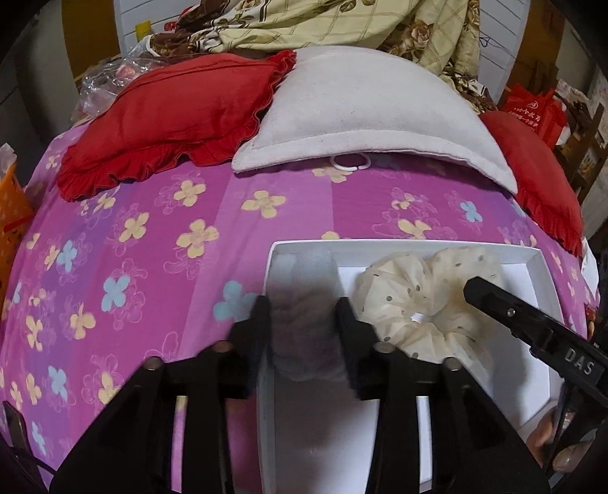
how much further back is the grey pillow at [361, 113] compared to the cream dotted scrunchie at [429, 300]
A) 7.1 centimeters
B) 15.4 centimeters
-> A
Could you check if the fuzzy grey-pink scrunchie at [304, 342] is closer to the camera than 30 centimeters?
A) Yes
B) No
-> A
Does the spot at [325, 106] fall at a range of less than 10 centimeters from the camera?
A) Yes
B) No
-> B
